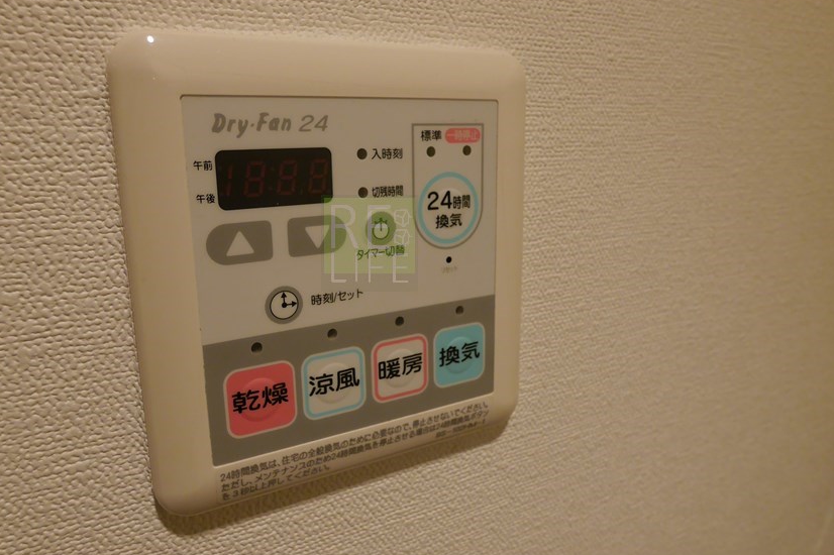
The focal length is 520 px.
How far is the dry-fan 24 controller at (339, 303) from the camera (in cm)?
14.8
